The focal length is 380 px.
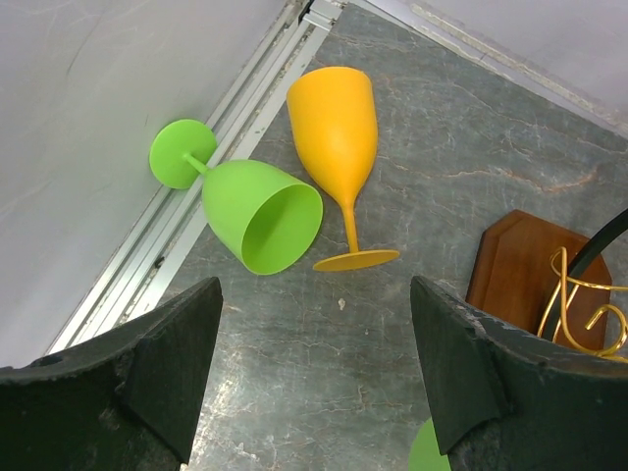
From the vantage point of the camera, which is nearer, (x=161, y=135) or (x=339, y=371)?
(x=339, y=371)

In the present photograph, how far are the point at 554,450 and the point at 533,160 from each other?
429 mm

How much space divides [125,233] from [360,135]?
0.26 metres

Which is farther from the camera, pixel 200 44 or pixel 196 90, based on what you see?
pixel 196 90

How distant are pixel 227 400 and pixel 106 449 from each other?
28.0cm

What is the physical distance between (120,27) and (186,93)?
120mm

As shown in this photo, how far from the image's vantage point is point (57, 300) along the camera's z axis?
0.34m

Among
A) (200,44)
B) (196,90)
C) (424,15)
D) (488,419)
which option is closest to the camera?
(488,419)

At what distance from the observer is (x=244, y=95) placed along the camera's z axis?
43.5 centimetres

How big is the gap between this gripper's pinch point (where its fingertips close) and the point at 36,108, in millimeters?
210

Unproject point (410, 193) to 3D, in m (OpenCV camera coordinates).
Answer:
(0.094, -0.042, 0.396)

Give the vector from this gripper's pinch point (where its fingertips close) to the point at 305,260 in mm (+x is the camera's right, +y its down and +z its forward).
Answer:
(-11, 5, 216)

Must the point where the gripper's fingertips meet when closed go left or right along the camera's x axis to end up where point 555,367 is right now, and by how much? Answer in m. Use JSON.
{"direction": "right", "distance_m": 0.042}

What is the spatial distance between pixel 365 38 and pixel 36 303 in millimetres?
427

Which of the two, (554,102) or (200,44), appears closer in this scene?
(200,44)

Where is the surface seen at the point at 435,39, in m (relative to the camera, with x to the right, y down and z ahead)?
(0.138, -0.234, 0.455)

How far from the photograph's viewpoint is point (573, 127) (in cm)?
44.1

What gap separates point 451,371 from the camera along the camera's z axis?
0.335 ft

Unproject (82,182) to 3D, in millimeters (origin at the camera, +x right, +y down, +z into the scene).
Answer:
(-187, -42, 299)

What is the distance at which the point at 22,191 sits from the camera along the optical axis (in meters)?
0.25

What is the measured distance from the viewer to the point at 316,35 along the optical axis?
0.45 metres

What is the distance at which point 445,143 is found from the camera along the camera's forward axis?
1.366 feet

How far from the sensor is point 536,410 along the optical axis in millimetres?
63

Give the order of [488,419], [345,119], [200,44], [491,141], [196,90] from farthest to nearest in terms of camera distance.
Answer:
[491,141], [196,90], [200,44], [345,119], [488,419]

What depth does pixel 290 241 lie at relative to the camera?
1.131 feet

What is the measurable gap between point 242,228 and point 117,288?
0.602ft

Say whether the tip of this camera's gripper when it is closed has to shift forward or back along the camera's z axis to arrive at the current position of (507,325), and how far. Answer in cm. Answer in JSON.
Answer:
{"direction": "back", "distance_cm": 5.3}
